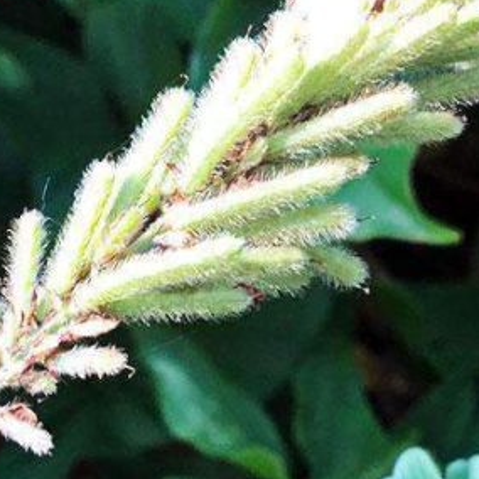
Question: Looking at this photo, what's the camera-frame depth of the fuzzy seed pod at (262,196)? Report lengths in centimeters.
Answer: about 19.9 cm

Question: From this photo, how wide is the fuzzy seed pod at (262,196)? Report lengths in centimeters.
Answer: about 0.4 cm

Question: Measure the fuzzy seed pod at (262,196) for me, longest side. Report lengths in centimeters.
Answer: about 1.8 cm

